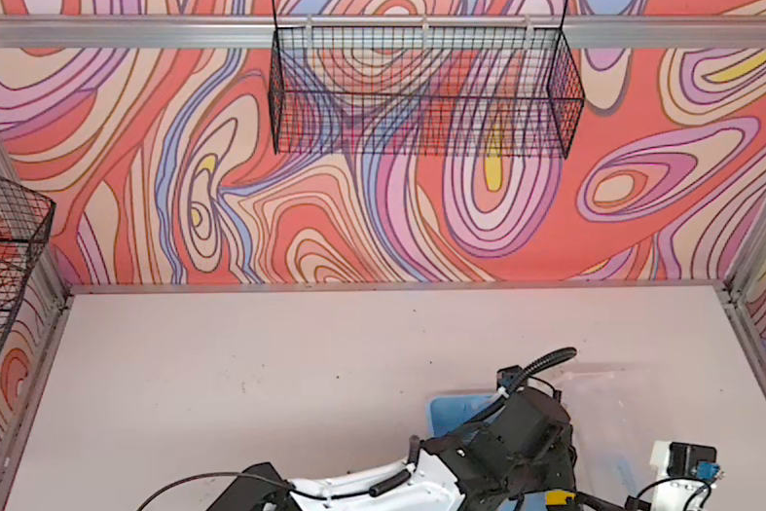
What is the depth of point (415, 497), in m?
0.613
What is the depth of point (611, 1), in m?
0.925
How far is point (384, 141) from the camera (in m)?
1.079
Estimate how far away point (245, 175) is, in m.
1.112
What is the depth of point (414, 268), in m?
1.263
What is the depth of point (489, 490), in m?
0.687
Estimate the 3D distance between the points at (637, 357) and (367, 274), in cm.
47.5
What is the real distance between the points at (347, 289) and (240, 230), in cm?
21.5
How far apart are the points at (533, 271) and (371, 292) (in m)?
0.291
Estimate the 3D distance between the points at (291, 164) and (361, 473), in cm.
64.8
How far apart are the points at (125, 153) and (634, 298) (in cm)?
88.5
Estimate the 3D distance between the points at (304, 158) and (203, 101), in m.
0.166
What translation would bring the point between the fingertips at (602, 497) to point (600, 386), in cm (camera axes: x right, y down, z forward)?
7.6, -10.3, 24.4
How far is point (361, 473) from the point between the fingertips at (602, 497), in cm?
27.7
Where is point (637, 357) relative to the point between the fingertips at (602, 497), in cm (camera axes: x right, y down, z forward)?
19.3, -14.2, 42.0
